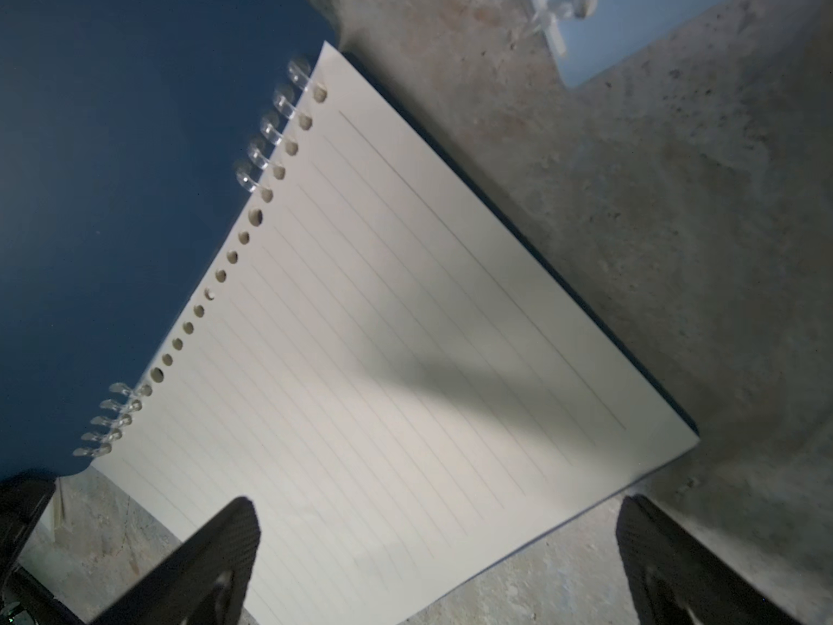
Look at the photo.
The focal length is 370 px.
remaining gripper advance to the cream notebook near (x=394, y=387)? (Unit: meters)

0.044

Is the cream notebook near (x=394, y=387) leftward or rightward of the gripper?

left

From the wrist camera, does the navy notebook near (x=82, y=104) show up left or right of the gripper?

left

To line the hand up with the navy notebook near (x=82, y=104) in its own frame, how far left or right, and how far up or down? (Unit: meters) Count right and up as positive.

[-0.086, 0.090]

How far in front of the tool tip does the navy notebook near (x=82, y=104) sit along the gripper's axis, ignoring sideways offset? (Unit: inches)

1.5

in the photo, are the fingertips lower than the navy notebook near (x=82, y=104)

yes

